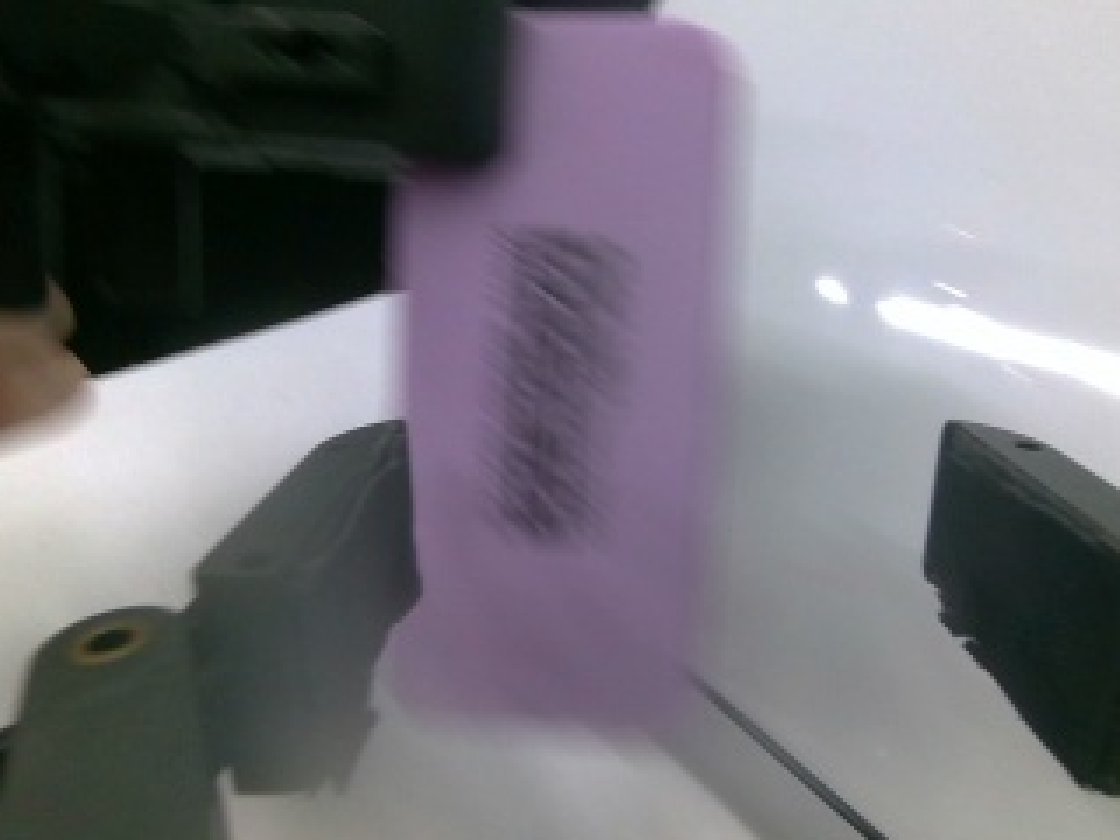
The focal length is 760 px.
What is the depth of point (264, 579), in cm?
7.9
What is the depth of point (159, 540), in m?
0.28
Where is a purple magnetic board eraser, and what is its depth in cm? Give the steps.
Position in the image: (558, 246)
Endpoints: (407, 363), (719, 373)
Span in the image = √((719 − 407)² + (373 − 363)²) = 312 px
Physical span ≈ 3.6 cm
Depth = focal length × physical span / span in the image = 760 × 3.6 / 312 = 8.8 cm
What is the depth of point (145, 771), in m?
0.06
